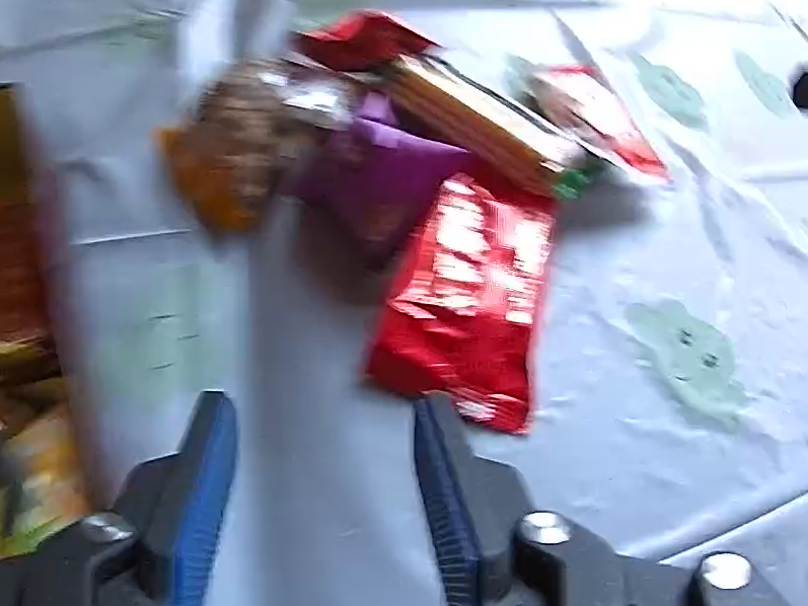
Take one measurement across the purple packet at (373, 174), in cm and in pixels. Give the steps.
True size: about 4.8 cm
Edge pixels: (329, 138), (424, 215)
Apparent size = sqrt((424 - 329)^2 + (215 - 138)^2) = 122 px
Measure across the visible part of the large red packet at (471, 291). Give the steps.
True size: about 5.4 cm
Edge pixels: (398, 269), (538, 312)
Apparent size = sqrt((538 - 398)^2 + (312 - 269)^2) = 146 px
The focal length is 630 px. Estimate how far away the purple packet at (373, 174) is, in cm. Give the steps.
Depth = focal length * true size / apparent size = 630 * 4.8 / 122 = 24.8 cm
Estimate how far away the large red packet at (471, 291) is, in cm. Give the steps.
Depth = focal length * true size / apparent size = 630 * 5.4 / 146 = 23.3 cm
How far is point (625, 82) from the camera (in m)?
0.328
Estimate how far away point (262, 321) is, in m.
0.231
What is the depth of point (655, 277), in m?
0.243
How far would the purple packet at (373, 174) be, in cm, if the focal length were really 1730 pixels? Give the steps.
Depth = focal length * true size / apparent size = 1730 * 4.8 / 122 = 68.1 cm
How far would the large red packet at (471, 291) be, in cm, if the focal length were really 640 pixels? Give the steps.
Depth = focal length * true size / apparent size = 640 * 5.4 / 146 = 23.7 cm
